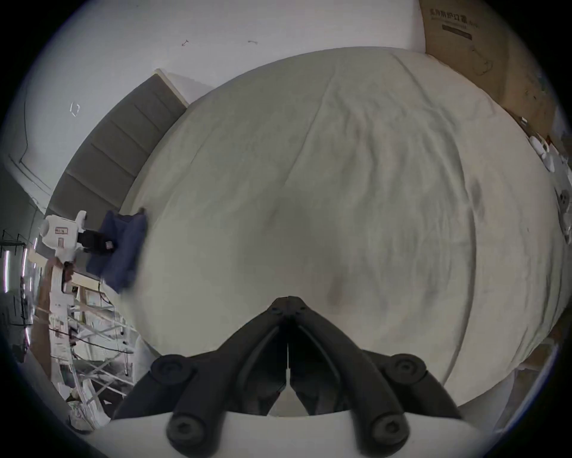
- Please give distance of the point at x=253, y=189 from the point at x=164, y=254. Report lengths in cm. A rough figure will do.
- Around 19 cm, point to point.
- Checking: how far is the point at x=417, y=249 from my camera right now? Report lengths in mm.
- I'd estimate 121 mm.
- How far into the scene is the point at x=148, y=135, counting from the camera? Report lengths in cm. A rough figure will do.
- About 60 cm from the camera.
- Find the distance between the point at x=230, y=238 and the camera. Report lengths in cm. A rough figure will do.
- I'd say 20 cm.
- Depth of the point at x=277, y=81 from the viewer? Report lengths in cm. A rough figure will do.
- Roughly 39 cm.
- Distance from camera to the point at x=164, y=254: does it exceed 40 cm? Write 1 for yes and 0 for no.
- 0
